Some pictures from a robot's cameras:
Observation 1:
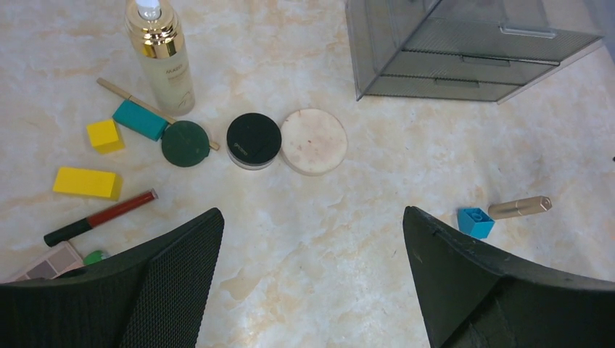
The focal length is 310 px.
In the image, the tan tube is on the right.
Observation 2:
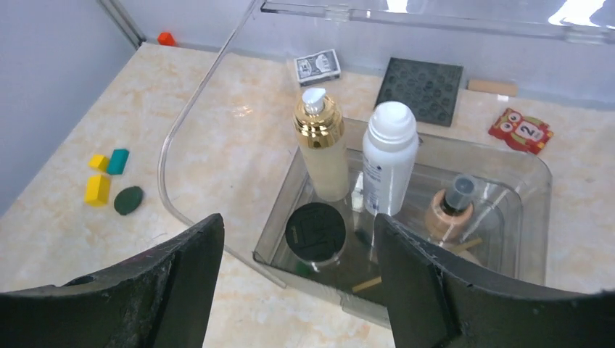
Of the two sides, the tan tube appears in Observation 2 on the right.
